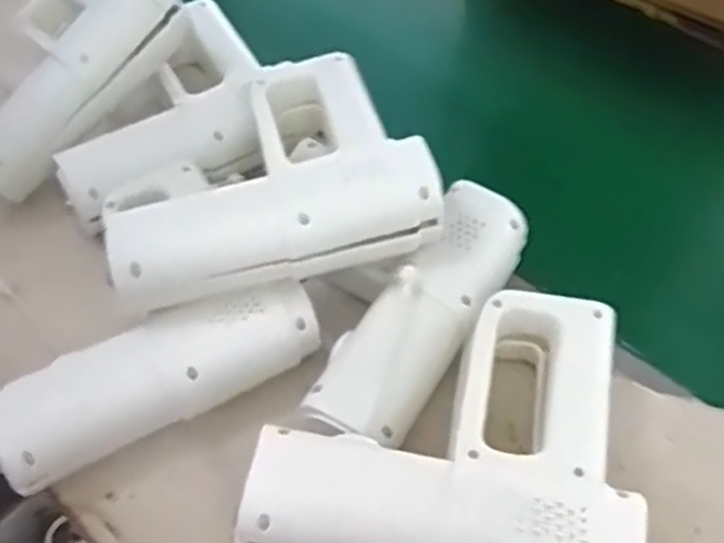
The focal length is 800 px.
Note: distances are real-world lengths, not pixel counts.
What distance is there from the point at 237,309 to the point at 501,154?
1.866 feet

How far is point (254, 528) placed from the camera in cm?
41.3

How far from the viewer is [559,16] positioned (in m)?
0.920

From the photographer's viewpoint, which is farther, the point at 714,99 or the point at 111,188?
the point at 714,99

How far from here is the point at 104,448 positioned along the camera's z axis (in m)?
0.486

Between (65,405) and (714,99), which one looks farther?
(714,99)

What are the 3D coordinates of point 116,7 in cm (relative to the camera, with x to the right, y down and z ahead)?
(-19.2, -20.7, 61.4)

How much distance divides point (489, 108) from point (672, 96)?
0.206 meters

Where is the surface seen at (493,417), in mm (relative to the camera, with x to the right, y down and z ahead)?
(87, 97, 534)

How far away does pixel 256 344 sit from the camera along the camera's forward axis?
50.4 cm

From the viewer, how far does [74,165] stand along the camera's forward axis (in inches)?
23.32

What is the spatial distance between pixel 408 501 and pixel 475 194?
24.2 cm

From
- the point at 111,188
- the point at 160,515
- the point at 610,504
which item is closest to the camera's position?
the point at 610,504

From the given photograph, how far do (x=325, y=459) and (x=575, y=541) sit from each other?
0.442 ft

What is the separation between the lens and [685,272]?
95.5 centimetres

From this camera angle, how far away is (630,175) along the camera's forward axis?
949 millimetres

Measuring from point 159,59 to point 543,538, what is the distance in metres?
0.467

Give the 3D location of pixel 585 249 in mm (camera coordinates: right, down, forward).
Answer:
(271, -26, 981)

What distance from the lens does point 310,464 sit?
0.422 m

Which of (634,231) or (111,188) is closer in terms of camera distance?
(111,188)

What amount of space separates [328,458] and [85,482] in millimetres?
172

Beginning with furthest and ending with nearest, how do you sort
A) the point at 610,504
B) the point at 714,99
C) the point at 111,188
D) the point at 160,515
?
the point at 714,99, the point at 111,188, the point at 160,515, the point at 610,504

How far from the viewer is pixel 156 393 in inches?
18.92
